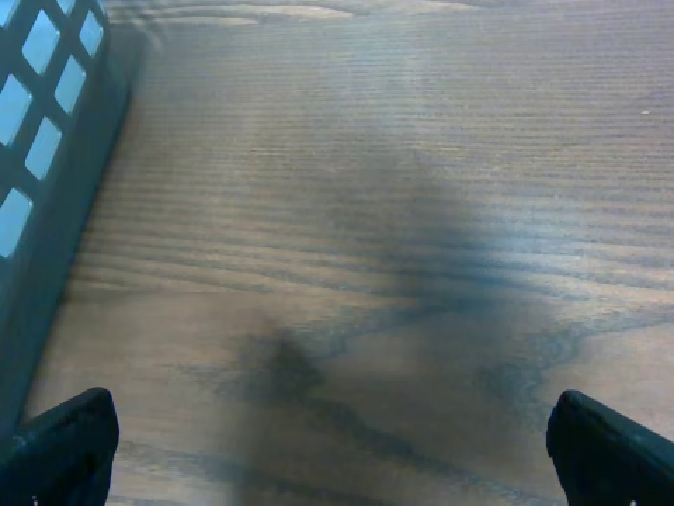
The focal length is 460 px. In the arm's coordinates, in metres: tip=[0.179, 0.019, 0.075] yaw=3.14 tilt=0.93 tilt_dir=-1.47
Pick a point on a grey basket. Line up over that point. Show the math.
Grey basket: pixel (3, 86)
Spot straight below the gripper: (354, 444)
Gap right in the picture ≈ -0.118 m
Gap up in the picture ≈ 0.114 m
Picture right, in the arm's axes = (cos(yaw), sin(yaw)) = (cos(3.14), sin(3.14)) = (-1.000, 0.002)
Picture up, in the arm's axes = (-sin(yaw), cos(yaw)) = (-0.002, -1.000)
Move = gap right × picture right + gap up × picture up = -0.118 × (-1.000, 0.002) + 0.114 × (-0.002, -1.000) = (0.118, -0.114) m
Goal = tip + move = (0.179, 0.019) + (0.118, -0.114) = (0.297, -0.095) m
Distance to move = √(0.118² + (-0.114)²) = 0.164 m
Lined up already (within 0.02 m)? 0.164 ≥ 0.02, so no
